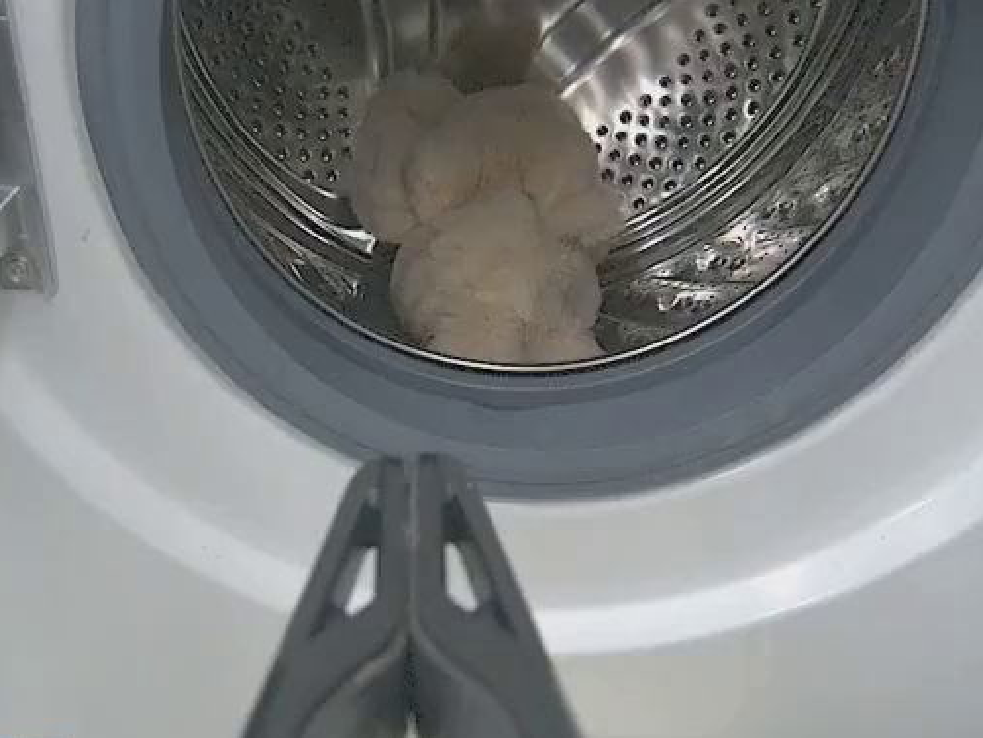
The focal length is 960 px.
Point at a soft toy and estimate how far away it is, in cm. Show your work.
Position in the image: (473, 173)
Edges: (351, 204), (614, 236)
Size in pixels = √((614 - 351)² + (236 - 204)²) = 265 px
True size ≈ 18.0 cm
Depth = focal length × true size / size in pixels = 960 × 18.0 / 265 = 65.2 cm
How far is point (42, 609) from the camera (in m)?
0.450
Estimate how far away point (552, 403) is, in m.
0.462
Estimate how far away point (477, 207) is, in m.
0.604
